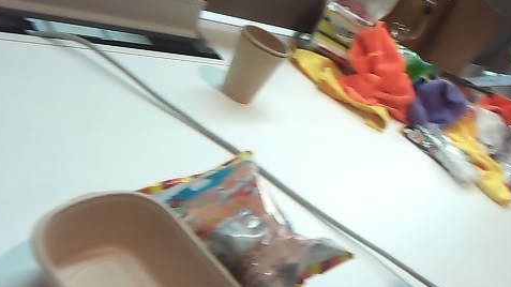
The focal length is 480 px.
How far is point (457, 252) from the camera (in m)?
0.707
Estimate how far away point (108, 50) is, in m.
0.651
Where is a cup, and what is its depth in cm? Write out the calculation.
Pixel: (260, 50)
Edge pixels: (227, 93), (271, 34)
Span in pixels = sqrt((271 - 227)**2 + (93 - 34)**2) = 74 px
Real span ~ 11.1 cm
Distance = focal length * real span / span in pixels = 480 * 11.1 / 74 = 72.0 cm
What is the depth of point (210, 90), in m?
0.712
